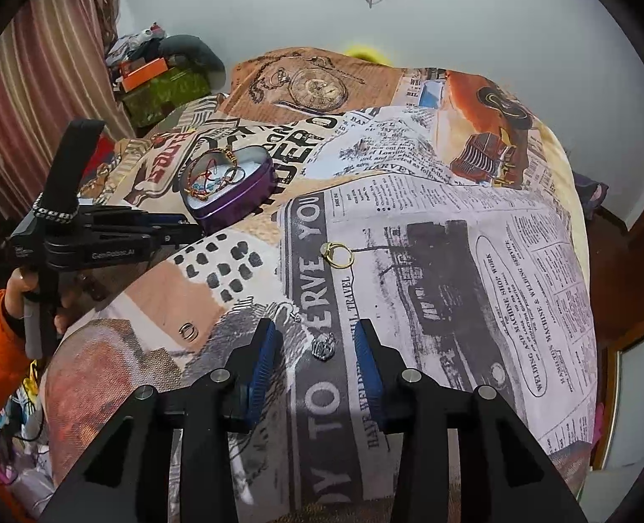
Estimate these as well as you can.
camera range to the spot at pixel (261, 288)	15.1 centimeters
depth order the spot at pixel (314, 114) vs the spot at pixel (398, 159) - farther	the spot at pixel (314, 114)
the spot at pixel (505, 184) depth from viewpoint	24.5 centimeters
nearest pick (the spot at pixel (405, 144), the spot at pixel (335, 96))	the spot at pixel (405, 144)
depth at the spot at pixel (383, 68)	55.4 centimeters
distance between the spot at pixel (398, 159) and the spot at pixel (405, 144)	4.5 centimeters
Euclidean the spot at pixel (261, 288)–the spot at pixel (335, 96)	49.8 centimeters
